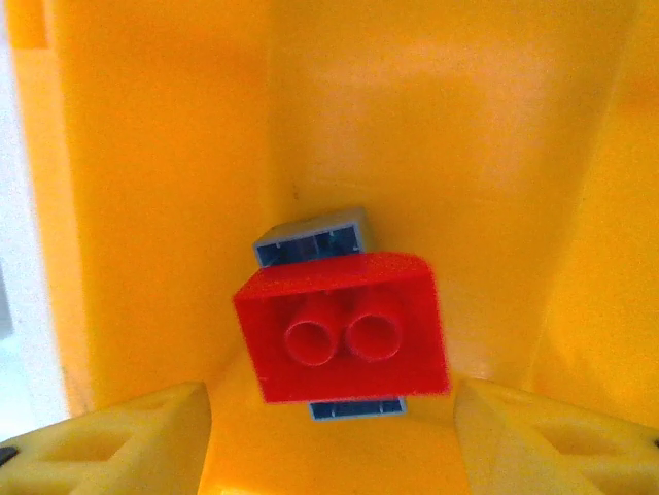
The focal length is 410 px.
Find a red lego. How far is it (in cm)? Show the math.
Pixel: (344, 327)
Opposite edges: (247, 344), (439, 318)
Size in the image = √((439 − 247)² + (344 − 318)²) = 194 px
Real size ≈ 4.6 cm
Distance = focal length × real size ÷ size in the image = 410 × 4.6 ÷ 194 = 9.7 cm
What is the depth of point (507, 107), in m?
0.11
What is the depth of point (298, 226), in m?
0.12
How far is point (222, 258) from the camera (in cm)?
11.7
